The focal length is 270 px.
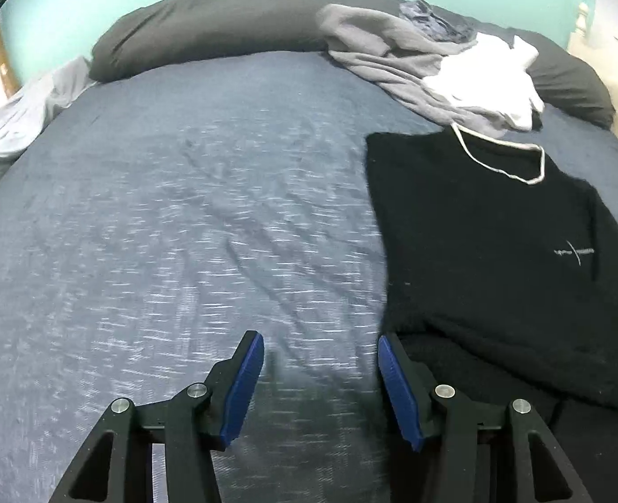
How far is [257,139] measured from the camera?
0.28 meters

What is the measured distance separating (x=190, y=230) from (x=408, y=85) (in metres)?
0.40

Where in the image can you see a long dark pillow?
(212, 27)

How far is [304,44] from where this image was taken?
51.2 centimetres

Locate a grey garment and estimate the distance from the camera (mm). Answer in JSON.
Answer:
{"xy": [389, 67], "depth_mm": 400}

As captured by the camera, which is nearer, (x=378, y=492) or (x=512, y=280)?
(x=378, y=492)

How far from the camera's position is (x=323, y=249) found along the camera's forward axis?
0.628ft

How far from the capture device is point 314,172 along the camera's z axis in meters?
0.25

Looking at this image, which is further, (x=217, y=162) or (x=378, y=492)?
(x=217, y=162)

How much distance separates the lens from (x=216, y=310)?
16.2cm

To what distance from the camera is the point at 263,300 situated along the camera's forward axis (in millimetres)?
167

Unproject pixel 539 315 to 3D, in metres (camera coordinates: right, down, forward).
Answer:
(0.168, 0.045, 0.144)

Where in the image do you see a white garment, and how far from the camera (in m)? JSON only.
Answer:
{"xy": [483, 81], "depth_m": 0.366}

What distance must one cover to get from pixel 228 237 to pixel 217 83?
38.9 cm

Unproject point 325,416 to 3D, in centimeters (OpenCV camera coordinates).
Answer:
(0.8, 8.8, 12.7)

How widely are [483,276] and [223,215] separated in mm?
203

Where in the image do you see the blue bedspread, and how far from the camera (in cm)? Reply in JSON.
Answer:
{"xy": [177, 228], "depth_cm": 20.2}

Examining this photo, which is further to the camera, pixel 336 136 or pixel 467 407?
pixel 336 136

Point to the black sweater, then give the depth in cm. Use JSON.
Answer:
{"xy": [496, 250], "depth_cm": 18.6}

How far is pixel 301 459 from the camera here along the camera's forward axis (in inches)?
4.50

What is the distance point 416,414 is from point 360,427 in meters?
0.08

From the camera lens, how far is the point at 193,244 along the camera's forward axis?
0.19 metres
